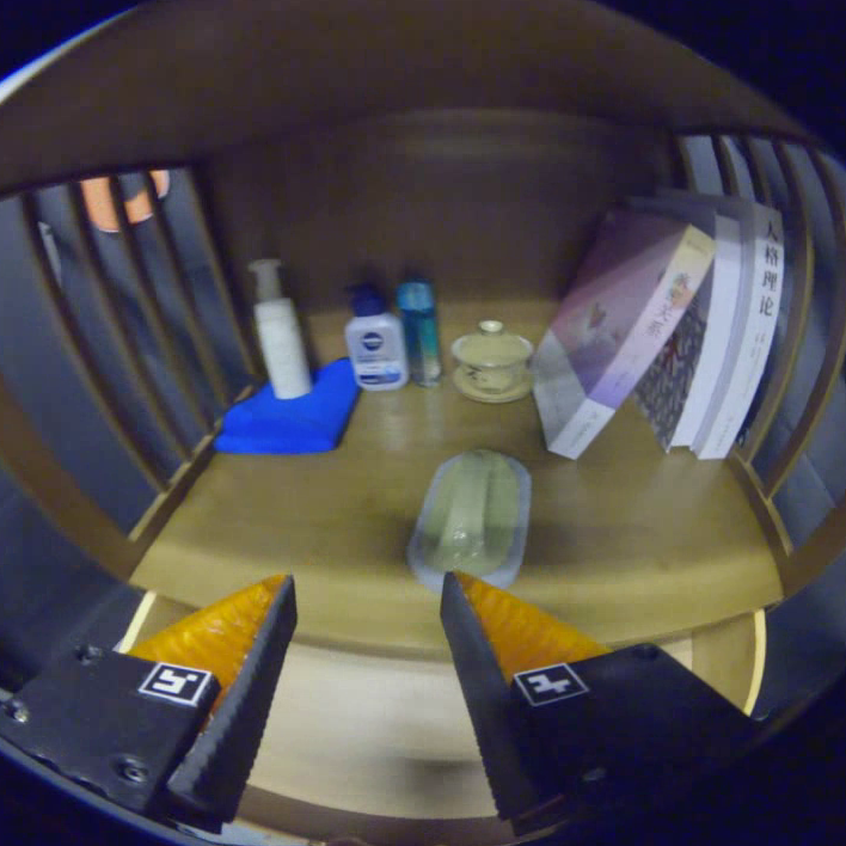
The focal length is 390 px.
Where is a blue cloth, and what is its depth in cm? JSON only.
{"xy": [274, 425], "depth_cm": 37.0}
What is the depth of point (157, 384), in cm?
32.5
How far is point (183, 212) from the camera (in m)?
0.315
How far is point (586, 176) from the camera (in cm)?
25.4
